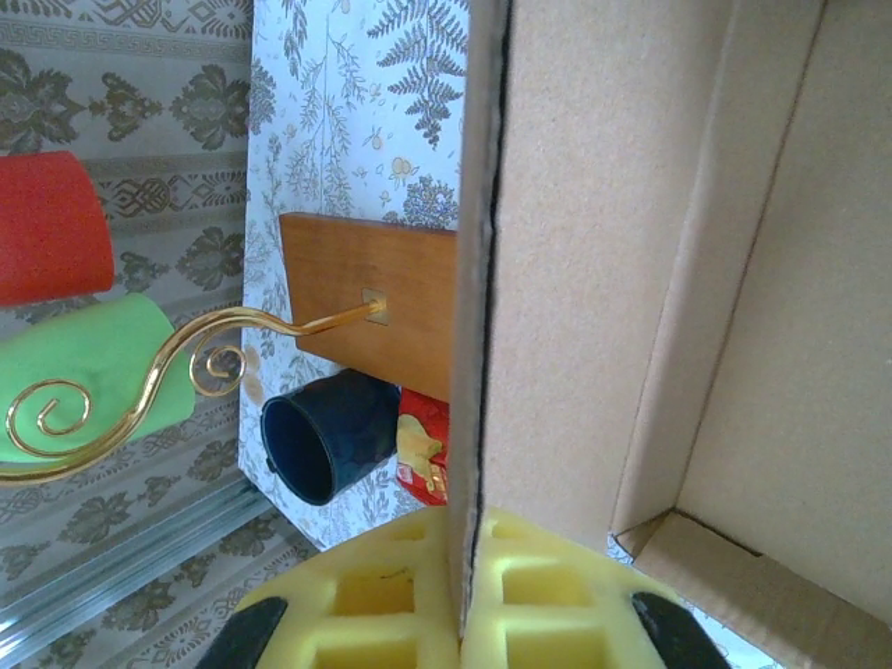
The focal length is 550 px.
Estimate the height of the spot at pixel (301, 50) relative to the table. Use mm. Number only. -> 0
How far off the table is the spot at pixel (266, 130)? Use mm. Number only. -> 0
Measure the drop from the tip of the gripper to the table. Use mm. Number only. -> 225
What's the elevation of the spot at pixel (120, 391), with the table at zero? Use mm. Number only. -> 195
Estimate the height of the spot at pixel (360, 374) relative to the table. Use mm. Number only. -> 20
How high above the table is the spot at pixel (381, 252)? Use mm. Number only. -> 18
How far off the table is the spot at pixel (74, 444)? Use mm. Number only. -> 222
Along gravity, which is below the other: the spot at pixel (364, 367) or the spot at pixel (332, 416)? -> spot at pixel (364, 367)
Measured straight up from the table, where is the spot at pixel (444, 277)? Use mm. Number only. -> 18
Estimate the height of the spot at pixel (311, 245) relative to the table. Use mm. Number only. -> 18
